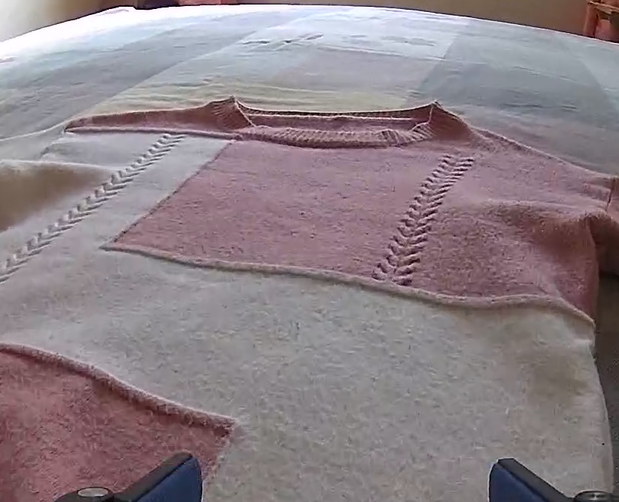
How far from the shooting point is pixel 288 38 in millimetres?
892

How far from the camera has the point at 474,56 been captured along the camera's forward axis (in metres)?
0.83

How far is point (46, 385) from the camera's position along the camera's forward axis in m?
0.23

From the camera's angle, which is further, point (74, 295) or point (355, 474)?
point (74, 295)

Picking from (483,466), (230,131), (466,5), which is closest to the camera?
(483,466)

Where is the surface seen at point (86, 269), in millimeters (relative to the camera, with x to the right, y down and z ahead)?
(-130, 7, 311)

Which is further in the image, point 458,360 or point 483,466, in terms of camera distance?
point 458,360

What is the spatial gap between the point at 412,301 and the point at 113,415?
0.15 m

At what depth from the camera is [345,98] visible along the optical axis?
598 millimetres

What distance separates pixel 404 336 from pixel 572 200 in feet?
0.66

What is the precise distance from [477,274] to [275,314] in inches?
4.19

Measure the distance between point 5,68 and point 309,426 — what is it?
1.05 metres

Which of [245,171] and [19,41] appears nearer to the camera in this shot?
[245,171]

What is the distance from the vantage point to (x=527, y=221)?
1.026 feet

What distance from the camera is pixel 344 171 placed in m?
0.42

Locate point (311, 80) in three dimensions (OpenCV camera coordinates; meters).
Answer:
(0.000, -0.208, 0.664)

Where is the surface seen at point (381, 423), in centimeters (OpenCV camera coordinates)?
(2.7, 6.6, 20.8)

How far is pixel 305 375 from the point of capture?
0.23 m

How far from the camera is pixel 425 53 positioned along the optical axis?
844 millimetres

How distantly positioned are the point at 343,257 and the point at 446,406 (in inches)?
4.65

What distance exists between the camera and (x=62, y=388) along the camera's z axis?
0.23m

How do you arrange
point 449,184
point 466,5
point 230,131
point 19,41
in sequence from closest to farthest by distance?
point 449,184
point 230,131
point 19,41
point 466,5

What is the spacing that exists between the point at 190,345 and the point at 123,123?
1.191 feet
